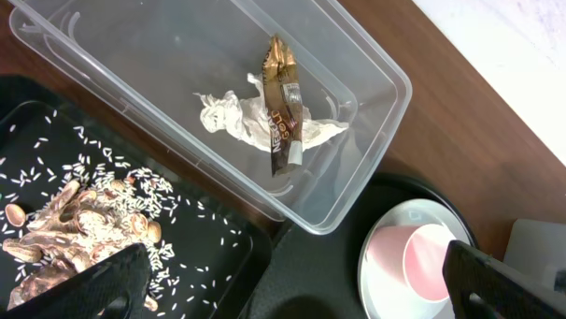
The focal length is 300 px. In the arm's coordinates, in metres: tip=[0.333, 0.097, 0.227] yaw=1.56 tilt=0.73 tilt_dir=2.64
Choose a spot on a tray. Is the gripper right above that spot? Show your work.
Tray: at (222, 249)
Spot straight below the gripper: (208, 220)
Offset right in the image ≈ 0.015 m
Offset up in the image ≈ -0.029 m
Image right, in the arm's axes = (cos(yaw), sin(yaw)) = (cos(1.56), sin(1.56)) = (0.011, 1.000)
Image up, in the arm's axes = (-sin(yaw), cos(yaw)) = (-1.000, 0.011)
Move = offset right × image right + offset up × image up = 0.015 × (0.011, 1.000) + (-0.029) × (-1.000, 0.011) = (0.029, 0.015) m
Goal = tip + move = (0.333, 0.097) + (0.029, 0.015) = (0.362, 0.112) m
Length of the move = √(0.029² + 0.015²) = 0.033 m
Lined up (within 0.02 m)? 0.033 ≥ 0.02, so no
